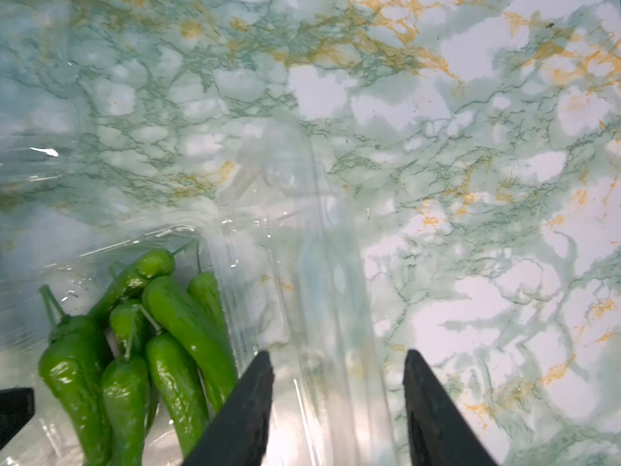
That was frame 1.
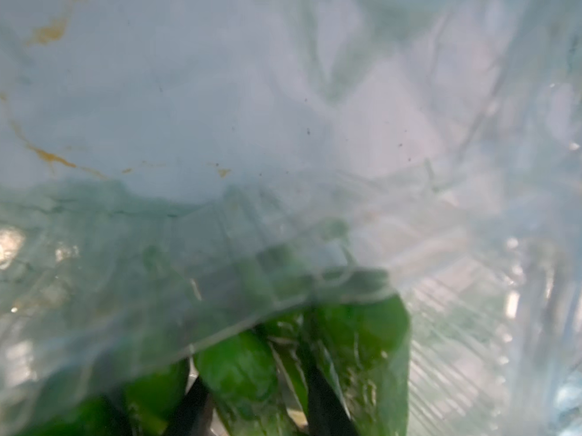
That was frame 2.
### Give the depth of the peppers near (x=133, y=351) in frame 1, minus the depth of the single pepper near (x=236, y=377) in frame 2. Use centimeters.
10.2 centimeters

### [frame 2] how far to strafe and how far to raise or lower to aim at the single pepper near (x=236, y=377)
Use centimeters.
left by 0.5 centimeters, then up by 1.6 centimeters

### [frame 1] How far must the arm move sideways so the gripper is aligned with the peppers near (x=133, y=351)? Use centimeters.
left by 11.2 centimeters

